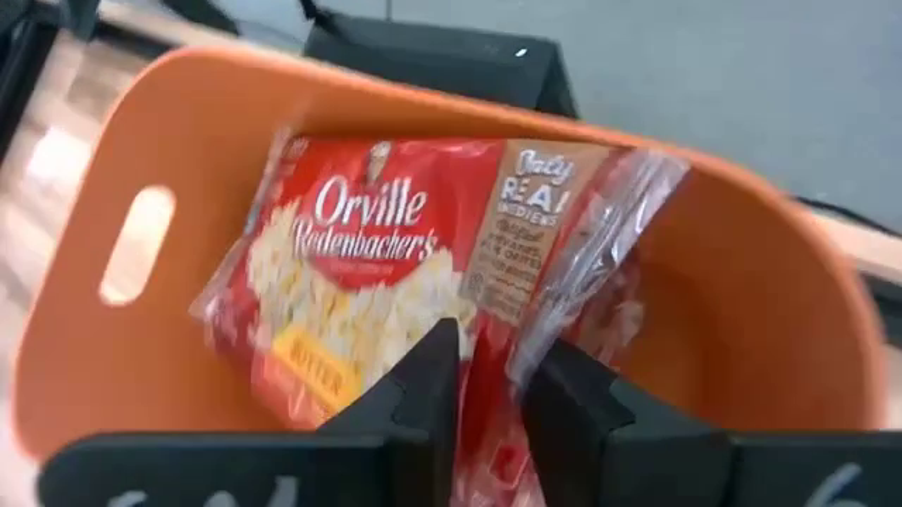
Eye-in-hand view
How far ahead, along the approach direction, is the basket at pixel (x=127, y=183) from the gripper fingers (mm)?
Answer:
114 millimetres.
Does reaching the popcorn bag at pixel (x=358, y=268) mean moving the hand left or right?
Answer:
I'd say left.
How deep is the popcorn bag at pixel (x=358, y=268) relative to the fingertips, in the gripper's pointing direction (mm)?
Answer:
About 47 millimetres.
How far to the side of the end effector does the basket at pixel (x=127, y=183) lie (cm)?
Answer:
About 16.0 centimetres to the left.
